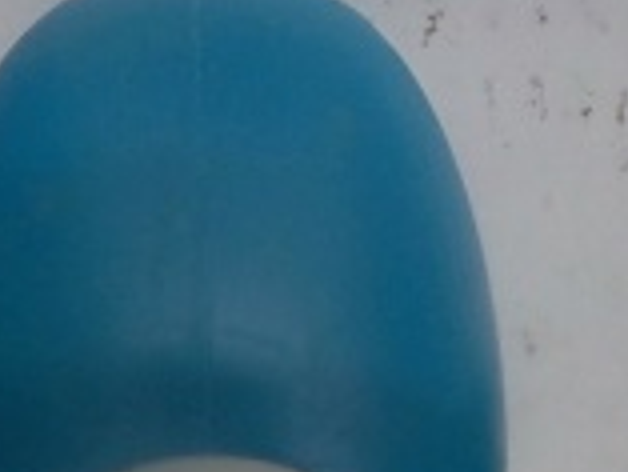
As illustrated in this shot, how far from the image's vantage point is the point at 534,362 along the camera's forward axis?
0.25 m

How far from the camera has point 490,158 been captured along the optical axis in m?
0.24

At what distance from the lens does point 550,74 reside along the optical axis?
0.23m

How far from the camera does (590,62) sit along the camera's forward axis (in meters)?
0.24

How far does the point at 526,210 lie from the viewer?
0.791ft

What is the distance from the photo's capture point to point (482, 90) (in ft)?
0.77

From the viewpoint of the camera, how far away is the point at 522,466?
256mm

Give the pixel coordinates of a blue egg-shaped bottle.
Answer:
(202, 290)
